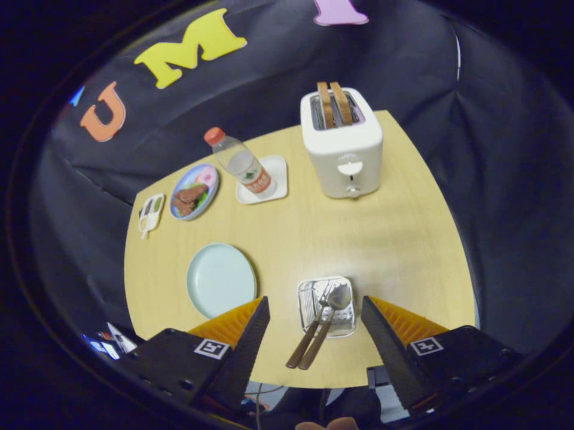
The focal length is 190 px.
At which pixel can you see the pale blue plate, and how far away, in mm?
(219, 279), 390 mm

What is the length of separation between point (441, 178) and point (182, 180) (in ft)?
3.47

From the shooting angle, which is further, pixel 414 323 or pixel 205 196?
pixel 205 196

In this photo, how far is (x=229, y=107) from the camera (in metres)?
0.54

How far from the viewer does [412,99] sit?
1.478 feet

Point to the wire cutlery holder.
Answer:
(308, 299)

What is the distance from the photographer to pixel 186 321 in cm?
37.8

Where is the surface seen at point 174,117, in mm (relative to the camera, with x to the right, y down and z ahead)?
(-437, -410, 528)

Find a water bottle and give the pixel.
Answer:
(241, 162)

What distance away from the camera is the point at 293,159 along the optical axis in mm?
481

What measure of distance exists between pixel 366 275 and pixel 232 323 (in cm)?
26.4

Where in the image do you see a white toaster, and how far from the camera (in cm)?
(342,146), 24.3 cm

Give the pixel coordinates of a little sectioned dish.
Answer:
(150, 211)

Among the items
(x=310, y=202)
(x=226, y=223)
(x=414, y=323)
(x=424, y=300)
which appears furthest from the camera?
(x=226, y=223)

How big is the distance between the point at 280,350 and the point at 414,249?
337 millimetres

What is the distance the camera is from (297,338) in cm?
28.3

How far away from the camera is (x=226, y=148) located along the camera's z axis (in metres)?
0.29

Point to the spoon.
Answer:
[327, 316]

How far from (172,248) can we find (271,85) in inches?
25.25

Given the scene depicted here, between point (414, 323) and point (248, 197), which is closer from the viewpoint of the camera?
point (414, 323)

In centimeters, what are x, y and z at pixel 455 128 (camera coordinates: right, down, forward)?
(62.4, -40.3, 44.3)

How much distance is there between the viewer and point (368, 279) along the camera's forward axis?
0.29 m

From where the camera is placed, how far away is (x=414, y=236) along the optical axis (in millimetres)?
293
